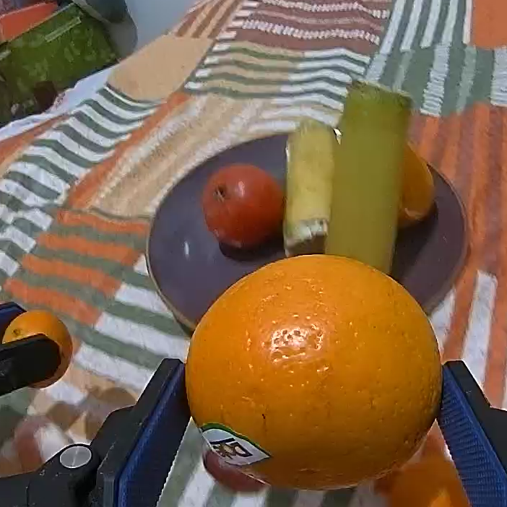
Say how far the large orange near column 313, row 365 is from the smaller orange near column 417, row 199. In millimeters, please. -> Going straight from the large orange near column 313, row 365 to the smaller orange near column 417, row 199 covers 176 mm.
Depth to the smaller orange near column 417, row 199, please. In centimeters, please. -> Measured from the camera, the smaller orange near column 417, row 199 is 24.9 cm away.
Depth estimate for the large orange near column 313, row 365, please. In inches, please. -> The camera sees the large orange near column 313, row 365 at a depth of 3.7 in.
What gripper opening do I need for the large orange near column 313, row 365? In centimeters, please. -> The real width of the large orange near column 313, row 365 is roughly 6.2 cm.
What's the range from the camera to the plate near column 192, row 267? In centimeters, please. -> The distance from the camera to the plate near column 192, row 267 is 26.0 cm.
